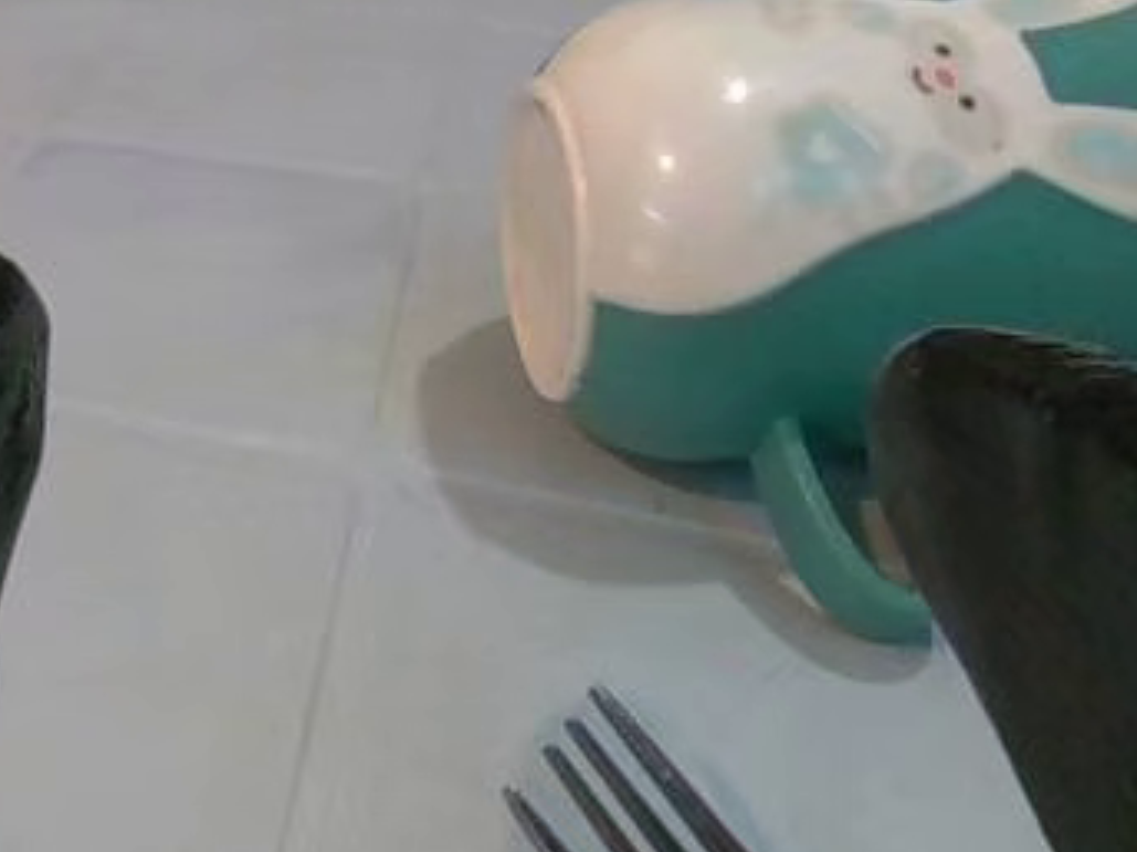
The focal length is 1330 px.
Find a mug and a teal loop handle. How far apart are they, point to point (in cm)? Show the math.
Mug: at (760, 187), depth ≈ 19.5 cm
Teal loop handle: at (820, 542), depth ≈ 19.8 cm
Offset across the image ≈ 5.4 cm
Depth offset = 19.8 - 19.5 = 0.3 cm
Distance = sqrt(offset across the image^2 + depth offset^2) = sqrt(5.4^2 + 0.3^2) = 5.4 cm
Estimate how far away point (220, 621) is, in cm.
20.4
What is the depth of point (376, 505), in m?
0.227
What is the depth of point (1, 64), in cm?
39.5
